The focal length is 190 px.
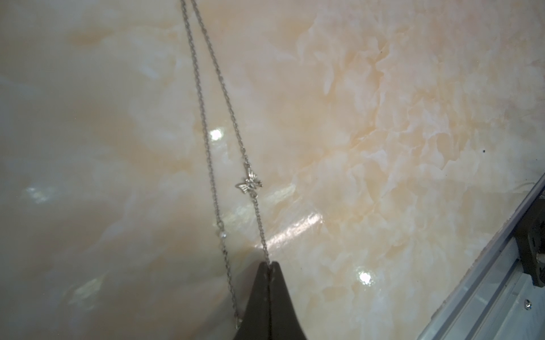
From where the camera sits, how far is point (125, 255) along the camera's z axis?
77 millimetres

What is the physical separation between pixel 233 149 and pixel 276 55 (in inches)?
2.30

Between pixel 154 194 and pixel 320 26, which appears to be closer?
pixel 154 194

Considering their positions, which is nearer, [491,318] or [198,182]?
[198,182]

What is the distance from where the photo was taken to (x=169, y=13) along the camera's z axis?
0.09m

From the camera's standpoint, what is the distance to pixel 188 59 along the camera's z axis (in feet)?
0.30

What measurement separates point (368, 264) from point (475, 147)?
0.18 m

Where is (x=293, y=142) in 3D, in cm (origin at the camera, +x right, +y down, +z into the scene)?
(1.4, -1.2, 11.1)

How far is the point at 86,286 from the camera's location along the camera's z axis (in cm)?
7.1

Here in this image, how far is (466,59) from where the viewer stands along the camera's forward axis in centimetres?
20.1

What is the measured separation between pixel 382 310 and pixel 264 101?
150 millimetres

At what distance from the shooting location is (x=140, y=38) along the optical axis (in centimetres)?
8.4

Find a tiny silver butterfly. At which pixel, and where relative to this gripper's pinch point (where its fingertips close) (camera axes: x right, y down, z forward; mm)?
[249,183], offset (-11, -42, 4)

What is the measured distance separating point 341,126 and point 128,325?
0.468 feet

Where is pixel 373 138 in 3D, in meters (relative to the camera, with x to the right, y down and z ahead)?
(0.075, -0.018, 0.137)

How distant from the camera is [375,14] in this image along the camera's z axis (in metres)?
0.15

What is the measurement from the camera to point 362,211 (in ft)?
0.42

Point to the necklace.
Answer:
(255,206)

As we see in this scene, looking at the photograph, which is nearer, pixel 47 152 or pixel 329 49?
pixel 47 152
